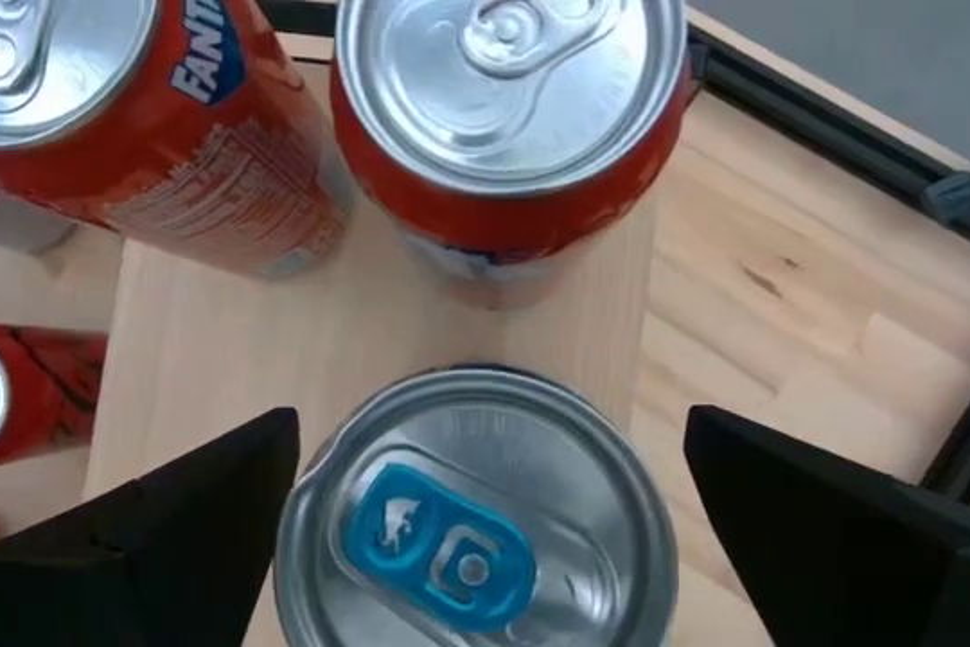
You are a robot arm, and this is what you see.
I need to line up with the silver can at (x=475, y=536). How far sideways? Left by 0.006 m
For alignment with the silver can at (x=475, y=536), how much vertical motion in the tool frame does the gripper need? Down by 0.007 m
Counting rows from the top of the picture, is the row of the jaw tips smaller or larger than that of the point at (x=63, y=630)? Smaller
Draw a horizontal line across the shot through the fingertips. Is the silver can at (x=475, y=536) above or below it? Below
